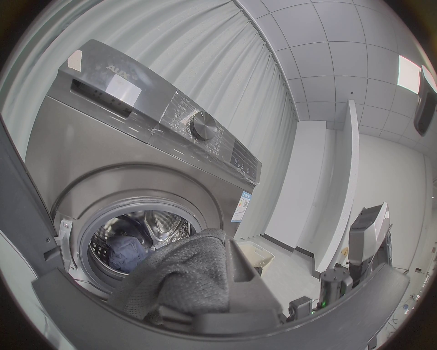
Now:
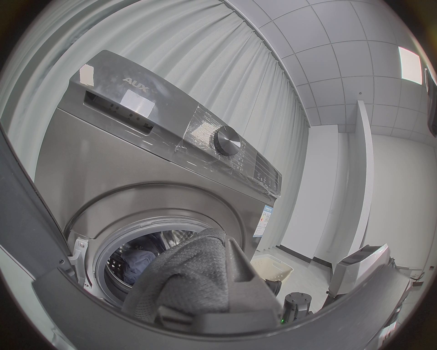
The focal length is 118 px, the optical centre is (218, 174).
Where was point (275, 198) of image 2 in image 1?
[254, 185]
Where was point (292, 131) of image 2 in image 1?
[279, 123]
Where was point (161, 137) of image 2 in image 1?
[139, 120]
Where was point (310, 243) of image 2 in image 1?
[293, 233]
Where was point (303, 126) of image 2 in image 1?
[292, 120]
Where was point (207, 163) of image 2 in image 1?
[183, 146]
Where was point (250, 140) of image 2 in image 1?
[235, 130]
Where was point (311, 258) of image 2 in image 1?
[294, 248]
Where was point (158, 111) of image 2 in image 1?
[137, 97]
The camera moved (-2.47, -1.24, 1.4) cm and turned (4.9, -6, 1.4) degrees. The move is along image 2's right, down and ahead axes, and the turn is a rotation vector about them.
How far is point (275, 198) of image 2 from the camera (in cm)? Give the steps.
Same point in image 1: (254, 185)
Lens distortion: small
Without the rotation = (254, 185) rotated by (-4.9, 6, -1.4) degrees = (269, 195)
Shift in x = 269 − 275 = -6 px, too small to triangulate
Depth ≈ 38.5 cm
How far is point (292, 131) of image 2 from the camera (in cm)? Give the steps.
Same point in image 1: (279, 123)
Lens distortion: too large to triangulate
Depth ≈ 167.4 cm
